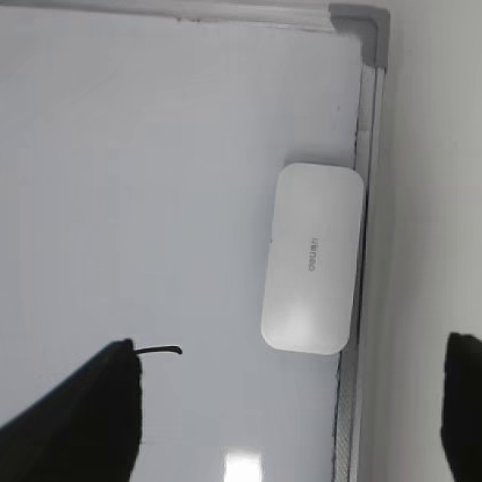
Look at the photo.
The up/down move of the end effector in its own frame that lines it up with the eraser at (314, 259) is 10 centimeters down.
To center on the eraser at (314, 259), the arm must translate right.
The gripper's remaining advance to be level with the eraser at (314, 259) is 27 centimeters.
